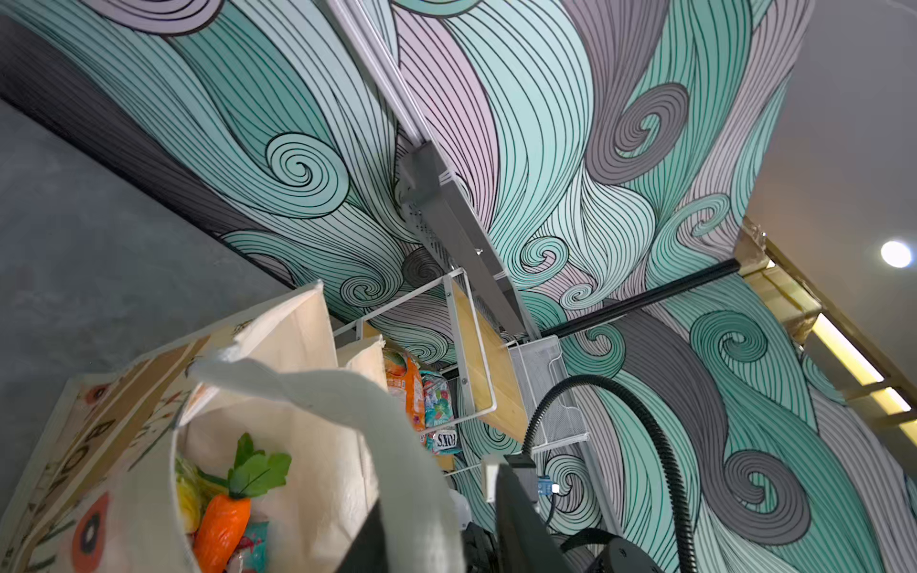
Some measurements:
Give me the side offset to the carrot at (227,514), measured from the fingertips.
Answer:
The sideways correction needed to align the end effector with the carrot at (227,514) is 21.0 cm to the left.
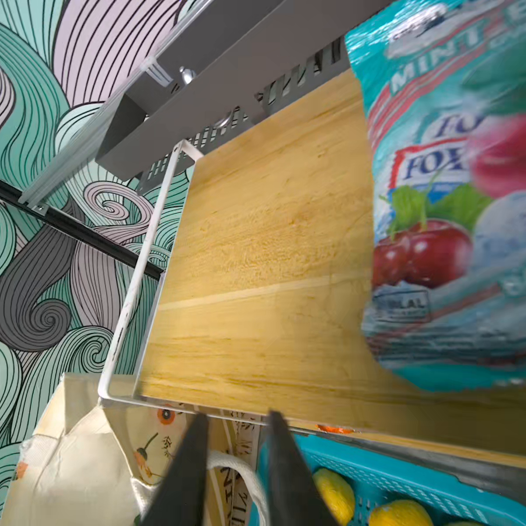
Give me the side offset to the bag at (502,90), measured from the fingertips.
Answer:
The sideways correction needed to align the end effector with the bag at (502,90) is 7.8 cm to the right.
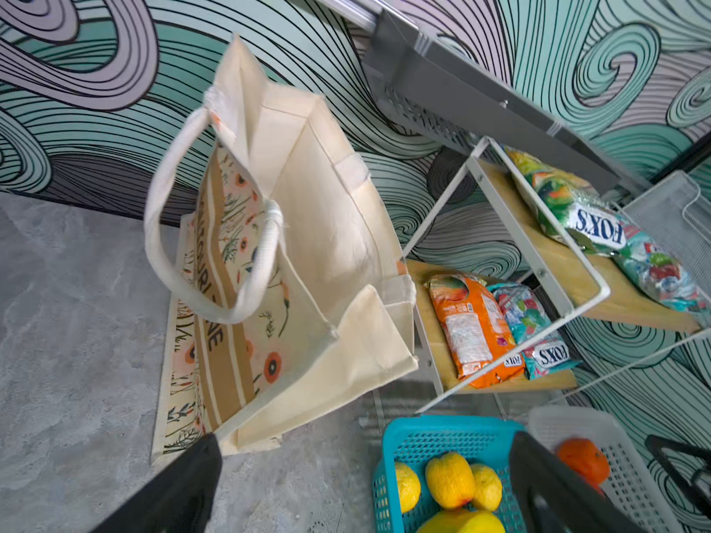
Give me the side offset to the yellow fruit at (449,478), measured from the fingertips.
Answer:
The sideways correction needed to align the end effector with the yellow fruit at (449,478) is 11.8 cm to the right.
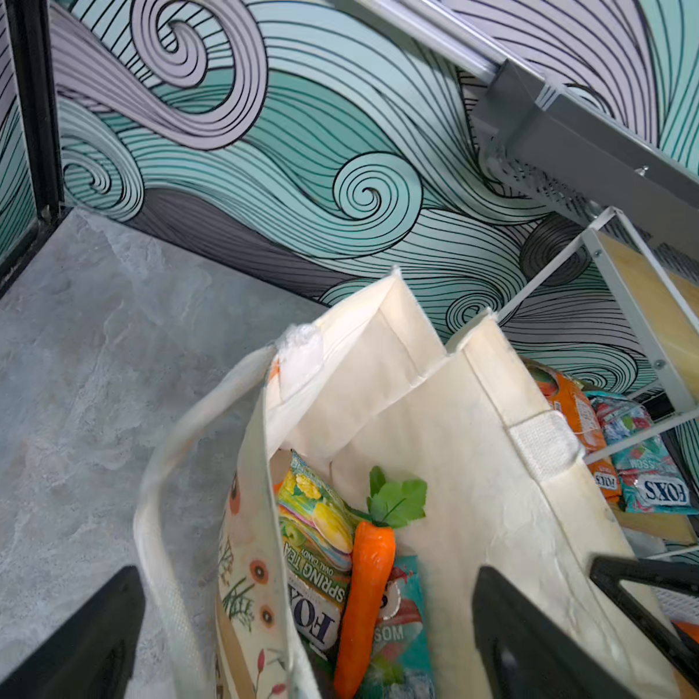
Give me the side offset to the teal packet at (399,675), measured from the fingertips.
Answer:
The sideways correction needed to align the end effector with the teal packet at (399,675) is 7.9 cm to the right.
